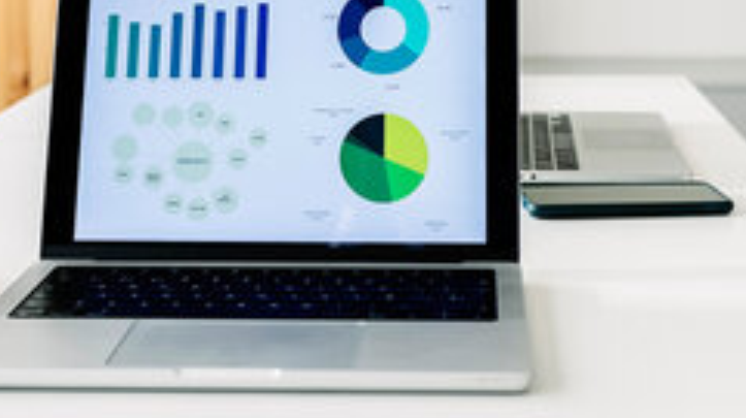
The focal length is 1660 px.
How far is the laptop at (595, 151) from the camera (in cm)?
191.5
